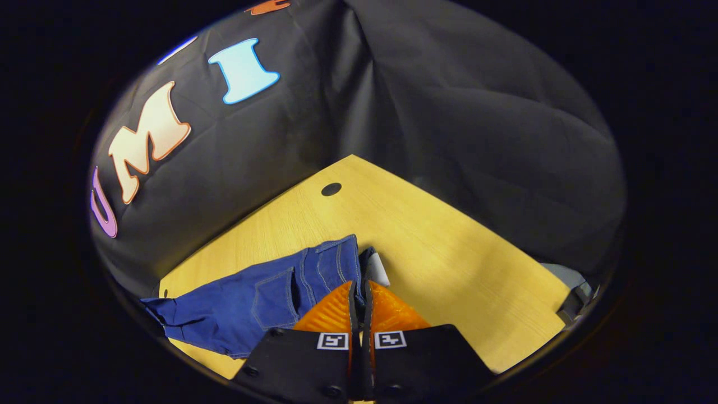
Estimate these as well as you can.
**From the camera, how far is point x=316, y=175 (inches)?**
21.5

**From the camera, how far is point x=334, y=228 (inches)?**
14.0

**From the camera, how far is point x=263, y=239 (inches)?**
15.6

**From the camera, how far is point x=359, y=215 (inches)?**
14.3

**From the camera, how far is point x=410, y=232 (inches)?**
11.5

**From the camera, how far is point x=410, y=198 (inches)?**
14.1

